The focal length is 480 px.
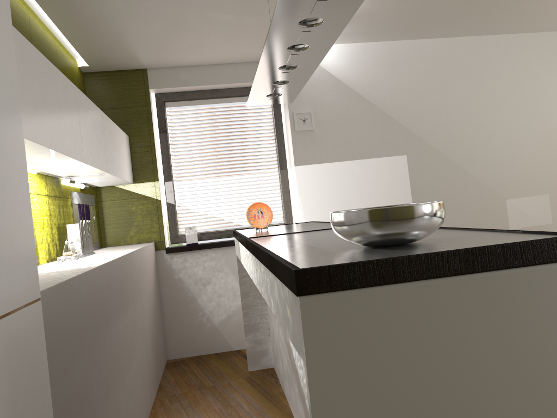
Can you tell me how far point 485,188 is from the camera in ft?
15.5

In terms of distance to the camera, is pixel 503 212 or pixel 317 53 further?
pixel 503 212

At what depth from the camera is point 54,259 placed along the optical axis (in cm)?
303

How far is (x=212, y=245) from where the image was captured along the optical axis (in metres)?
4.42

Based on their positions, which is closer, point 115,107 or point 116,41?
point 116,41

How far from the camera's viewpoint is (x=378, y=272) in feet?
3.23

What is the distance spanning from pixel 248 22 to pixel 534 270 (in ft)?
10.0

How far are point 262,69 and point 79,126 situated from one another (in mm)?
1070

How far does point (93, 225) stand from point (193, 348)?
1.43m

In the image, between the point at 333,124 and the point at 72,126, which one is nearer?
the point at 72,126

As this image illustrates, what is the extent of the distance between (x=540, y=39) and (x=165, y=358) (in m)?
4.76

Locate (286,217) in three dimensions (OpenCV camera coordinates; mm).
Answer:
(77, 83, 4729)

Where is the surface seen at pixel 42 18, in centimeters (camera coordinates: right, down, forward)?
(-159, -128, 325)

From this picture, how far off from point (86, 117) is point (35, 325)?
1756 millimetres

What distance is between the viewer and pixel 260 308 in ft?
12.7

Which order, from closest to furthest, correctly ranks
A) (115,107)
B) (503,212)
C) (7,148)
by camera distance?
(7,148) < (115,107) < (503,212)

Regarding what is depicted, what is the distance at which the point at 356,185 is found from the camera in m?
4.56

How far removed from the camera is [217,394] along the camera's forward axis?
3418 mm

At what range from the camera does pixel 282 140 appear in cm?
474

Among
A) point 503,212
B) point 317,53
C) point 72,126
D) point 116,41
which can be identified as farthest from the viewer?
point 503,212

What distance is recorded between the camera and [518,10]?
13.7 ft

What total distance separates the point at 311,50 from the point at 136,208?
267 cm

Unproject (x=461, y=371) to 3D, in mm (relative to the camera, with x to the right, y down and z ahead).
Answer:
(383, 340, 1010)
